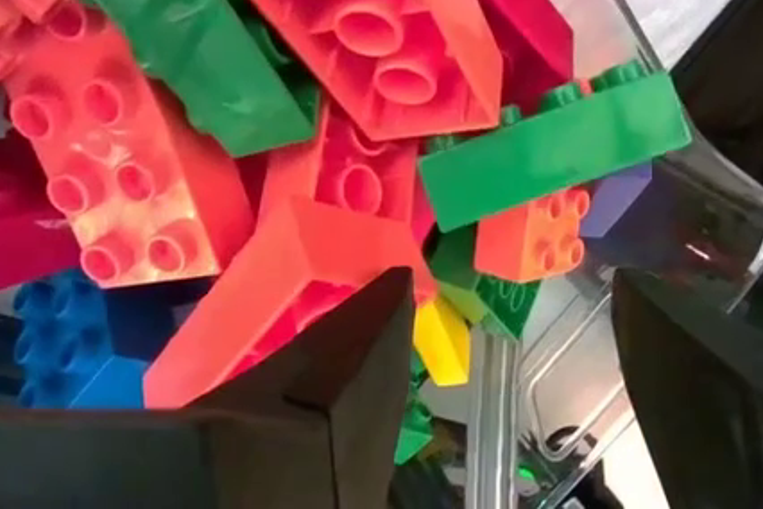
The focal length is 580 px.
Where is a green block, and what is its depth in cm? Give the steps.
Pixel: (590, 135)
Edge pixels: (424, 187), (678, 97)
Span in the image = sqrt((678 - 424)**2 + (187 - 97)**2) = 269 px
Physical span ~ 6.3 cm
Distance from the camera = focal length * physical span / span in the image = 580 * 6.3 / 269 = 13.6 cm
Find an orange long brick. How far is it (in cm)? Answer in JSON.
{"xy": [144, 183], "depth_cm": 11.7}
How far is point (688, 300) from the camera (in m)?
0.087
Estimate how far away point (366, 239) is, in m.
0.122
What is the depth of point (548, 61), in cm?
14.2
